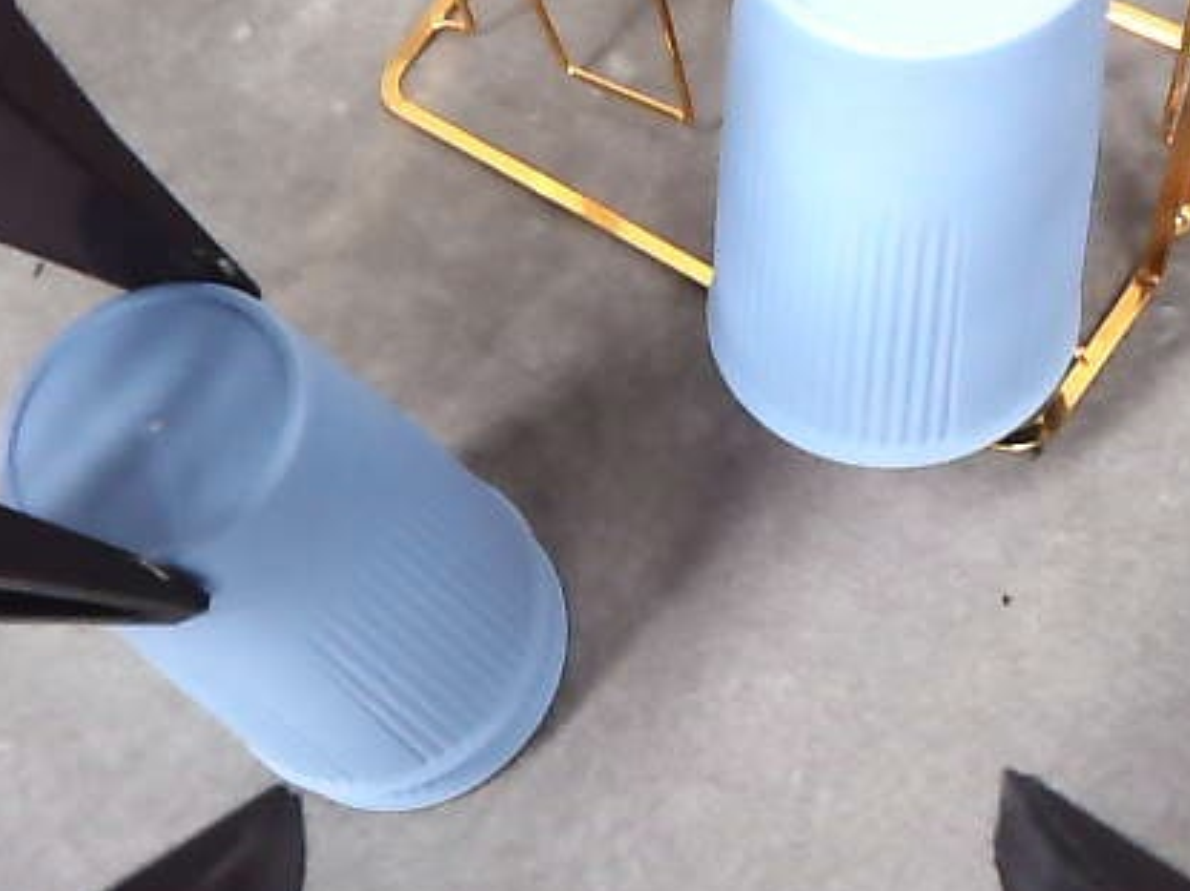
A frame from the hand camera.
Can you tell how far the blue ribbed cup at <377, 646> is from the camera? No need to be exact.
25 cm, roughly.
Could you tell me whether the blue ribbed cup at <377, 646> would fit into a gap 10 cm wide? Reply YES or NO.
YES.
